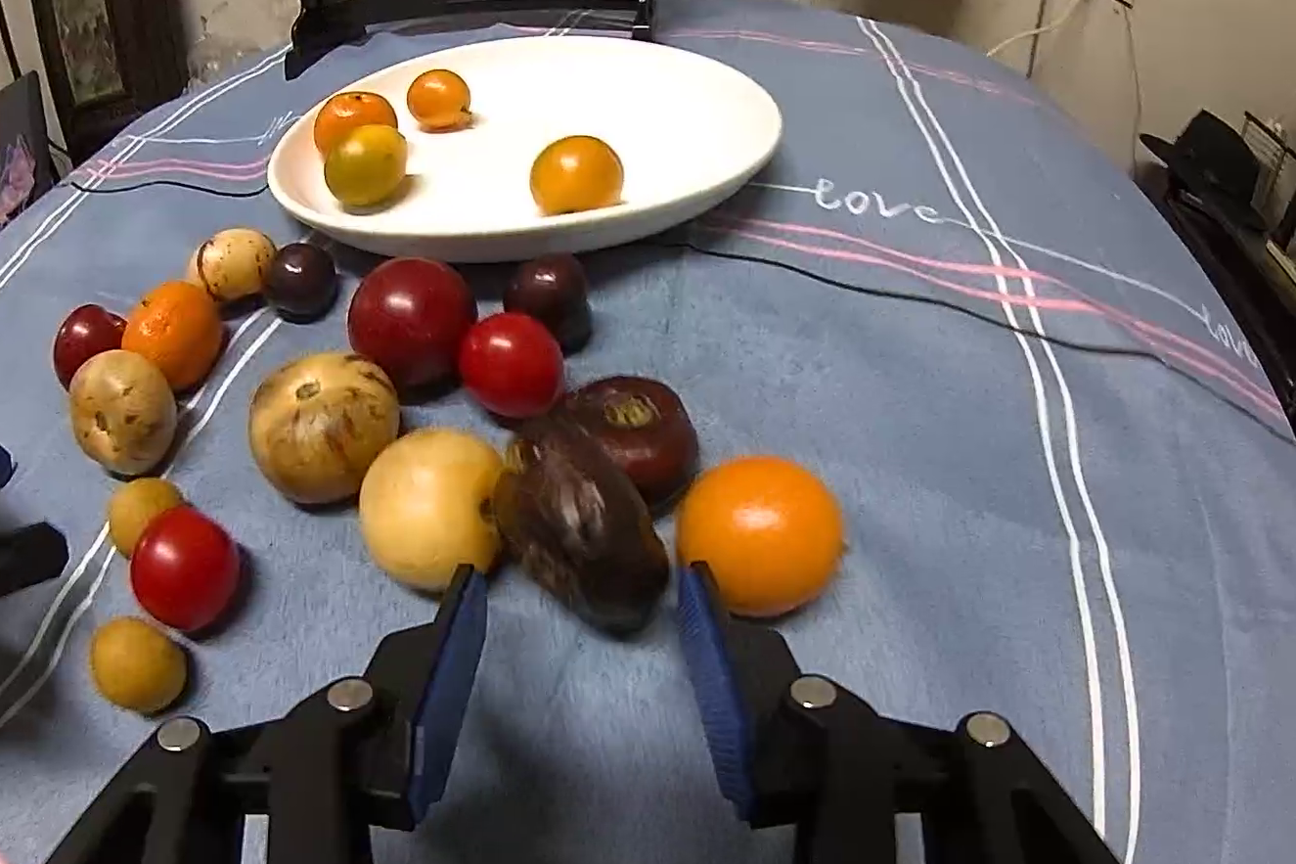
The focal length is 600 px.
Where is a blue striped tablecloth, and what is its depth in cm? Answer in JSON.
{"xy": [933, 396], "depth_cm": 17.8}
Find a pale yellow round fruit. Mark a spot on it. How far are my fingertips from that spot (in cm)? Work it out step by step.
Where the fingertips would meet: at (588, 593), depth ≈ 12.9 cm
Pale yellow round fruit: at (429, 508), depth ≈ 12.8 cm
Forward = object depth - fingertip depth = 12.8 - 12.9 = -0.1 cm
Right of the fingertips ≈ -3.5 cm
Down from the fingertips ≈ -1.9 cm
Total distance = √(forward² + right² + down²) = √((-0.1)² + (-3.5)² + (-1.9)²) = 4.0 cm
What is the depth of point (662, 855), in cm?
10.2
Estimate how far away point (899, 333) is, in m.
0.197
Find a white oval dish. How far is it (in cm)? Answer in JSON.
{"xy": [718, 179], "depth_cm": 20.5}
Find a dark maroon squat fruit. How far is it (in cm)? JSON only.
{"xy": [637, 431], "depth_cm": 15.1}
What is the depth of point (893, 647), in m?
0.128
